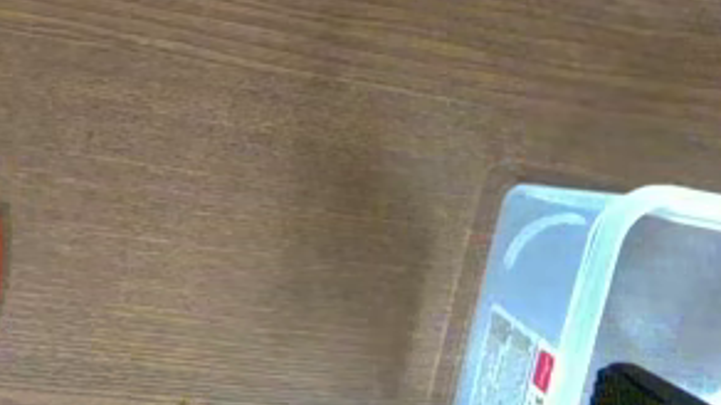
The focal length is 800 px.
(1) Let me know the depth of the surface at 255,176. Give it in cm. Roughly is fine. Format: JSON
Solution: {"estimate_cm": 33}
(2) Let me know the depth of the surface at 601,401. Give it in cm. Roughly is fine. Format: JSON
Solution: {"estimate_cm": 10}
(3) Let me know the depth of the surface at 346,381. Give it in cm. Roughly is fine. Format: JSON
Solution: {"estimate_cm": 35}
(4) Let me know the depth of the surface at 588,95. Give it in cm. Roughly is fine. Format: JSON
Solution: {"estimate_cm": 36}
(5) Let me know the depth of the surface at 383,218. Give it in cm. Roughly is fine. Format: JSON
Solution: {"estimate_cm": 34}
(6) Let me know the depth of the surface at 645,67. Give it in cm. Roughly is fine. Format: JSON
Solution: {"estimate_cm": 36}
